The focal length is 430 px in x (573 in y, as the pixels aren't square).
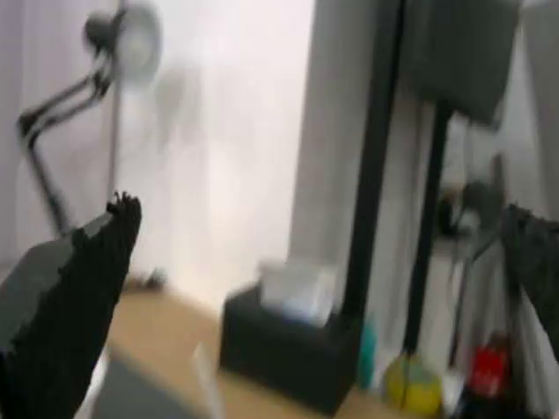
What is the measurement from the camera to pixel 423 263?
1.33 meters

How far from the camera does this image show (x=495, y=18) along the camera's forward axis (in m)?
1.08

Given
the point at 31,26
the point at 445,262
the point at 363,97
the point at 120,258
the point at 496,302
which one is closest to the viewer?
the point at 120,258

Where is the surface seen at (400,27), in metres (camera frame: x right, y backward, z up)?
(0.225, -0.803, 0.253)

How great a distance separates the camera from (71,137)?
1149 mm

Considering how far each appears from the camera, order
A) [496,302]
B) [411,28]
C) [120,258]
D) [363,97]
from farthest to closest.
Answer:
1. [496,302]
2. [363,97]
3. [411,28]
4. [120,258]

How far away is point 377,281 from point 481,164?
170.8 cm

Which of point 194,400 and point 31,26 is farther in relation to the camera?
point 31,26

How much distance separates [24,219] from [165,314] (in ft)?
2.23

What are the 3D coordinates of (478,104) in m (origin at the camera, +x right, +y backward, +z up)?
(0.488, -1.059, 0.194)

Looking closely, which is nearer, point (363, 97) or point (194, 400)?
point (194, 400)

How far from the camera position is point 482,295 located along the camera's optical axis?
251.3cm

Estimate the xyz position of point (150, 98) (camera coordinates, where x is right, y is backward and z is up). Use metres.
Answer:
(-0.309, -1.036, 0.199)

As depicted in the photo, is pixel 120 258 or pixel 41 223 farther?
pixel 41 223

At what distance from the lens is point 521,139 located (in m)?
2.49

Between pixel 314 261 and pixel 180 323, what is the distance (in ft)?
0.94

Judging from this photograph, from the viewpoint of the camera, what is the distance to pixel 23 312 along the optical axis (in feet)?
0.25

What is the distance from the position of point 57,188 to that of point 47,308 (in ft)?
4.04

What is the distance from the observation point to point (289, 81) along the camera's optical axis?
821 millimetres

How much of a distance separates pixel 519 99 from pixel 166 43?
7.292 ft

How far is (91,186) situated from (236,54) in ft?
1.59

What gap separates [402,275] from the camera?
1407mm

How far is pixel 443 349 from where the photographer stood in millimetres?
1765
